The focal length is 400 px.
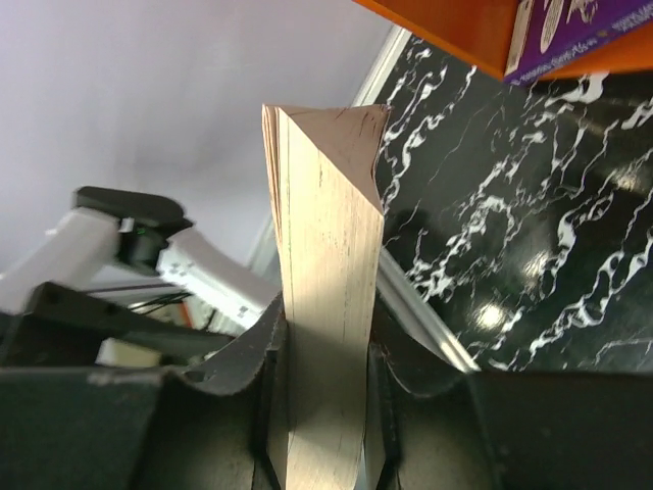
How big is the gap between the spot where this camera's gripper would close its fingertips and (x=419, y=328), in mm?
401

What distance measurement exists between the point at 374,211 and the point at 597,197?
361 millimetres

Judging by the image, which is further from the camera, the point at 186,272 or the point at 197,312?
the point at 197,312

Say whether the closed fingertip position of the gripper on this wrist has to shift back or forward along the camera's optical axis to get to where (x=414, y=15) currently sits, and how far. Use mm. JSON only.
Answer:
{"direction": "forward", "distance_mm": 154}

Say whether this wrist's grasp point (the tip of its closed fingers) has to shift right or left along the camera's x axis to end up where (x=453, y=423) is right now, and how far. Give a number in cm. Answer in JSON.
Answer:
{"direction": "right", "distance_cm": 1.6}

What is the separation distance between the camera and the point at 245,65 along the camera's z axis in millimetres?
527

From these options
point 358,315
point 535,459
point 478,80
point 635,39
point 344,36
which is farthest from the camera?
point 344,36

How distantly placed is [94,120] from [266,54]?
23.3cm

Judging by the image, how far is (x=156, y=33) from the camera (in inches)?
17.69

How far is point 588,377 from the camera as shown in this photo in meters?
0.03

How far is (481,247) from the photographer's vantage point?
454 mm

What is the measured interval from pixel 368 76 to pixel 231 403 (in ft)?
1.95

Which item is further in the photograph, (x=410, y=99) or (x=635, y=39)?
(x=410, y=99)

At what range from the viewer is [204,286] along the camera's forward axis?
48.3cm

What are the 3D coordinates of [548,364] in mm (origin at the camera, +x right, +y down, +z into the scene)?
(220, 117, 400)

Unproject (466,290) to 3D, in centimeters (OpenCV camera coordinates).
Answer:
(16.0, 4.8, 46.8)

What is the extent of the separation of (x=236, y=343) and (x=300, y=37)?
53.3 centimetres

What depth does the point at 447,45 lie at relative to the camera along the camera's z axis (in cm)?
34.1

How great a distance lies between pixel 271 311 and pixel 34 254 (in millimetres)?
387

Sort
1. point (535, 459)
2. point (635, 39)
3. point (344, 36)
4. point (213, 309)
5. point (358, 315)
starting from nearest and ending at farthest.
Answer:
point (535, 459) < point (358, 315) < point (635, 39) < point (344, 36) < point (213, 309)

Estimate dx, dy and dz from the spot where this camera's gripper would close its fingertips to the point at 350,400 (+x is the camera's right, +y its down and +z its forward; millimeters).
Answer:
(7, 22, -40)

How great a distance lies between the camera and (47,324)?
234 mm

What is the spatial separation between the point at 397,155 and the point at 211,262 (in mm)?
282

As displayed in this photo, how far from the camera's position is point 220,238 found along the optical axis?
0.75m

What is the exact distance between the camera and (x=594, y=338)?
0.37 metres

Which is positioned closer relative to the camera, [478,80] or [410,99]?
[478,80]

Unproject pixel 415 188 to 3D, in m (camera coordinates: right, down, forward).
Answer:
(0.111, -0.080, 0.521)
